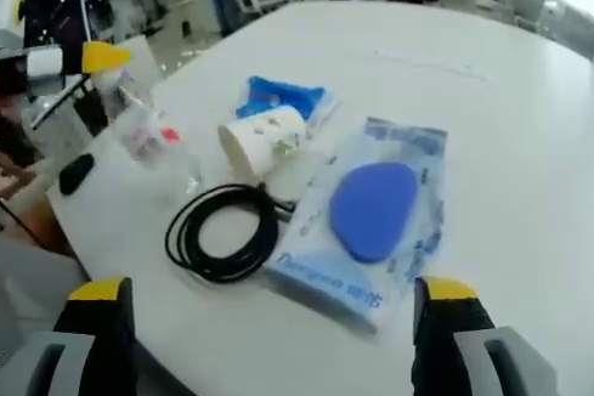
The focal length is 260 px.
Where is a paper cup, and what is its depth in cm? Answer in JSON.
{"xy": [256, 142], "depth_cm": 24.4}
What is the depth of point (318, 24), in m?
0.662
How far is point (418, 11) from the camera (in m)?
0.653
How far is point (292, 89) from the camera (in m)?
0.347
